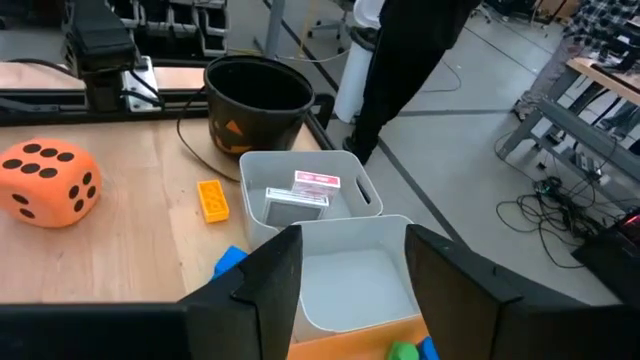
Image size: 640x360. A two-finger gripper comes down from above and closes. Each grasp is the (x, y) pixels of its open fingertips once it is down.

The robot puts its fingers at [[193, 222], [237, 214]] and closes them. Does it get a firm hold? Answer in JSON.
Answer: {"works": true}

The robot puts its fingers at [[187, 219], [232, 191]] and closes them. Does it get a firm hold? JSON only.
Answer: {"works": false, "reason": "blocked"}

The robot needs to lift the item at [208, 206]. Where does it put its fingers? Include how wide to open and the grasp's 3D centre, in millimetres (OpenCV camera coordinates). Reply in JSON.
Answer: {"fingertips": [[193, 186], [233, 221]], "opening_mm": 88, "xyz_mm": [-163, 33, 485]}

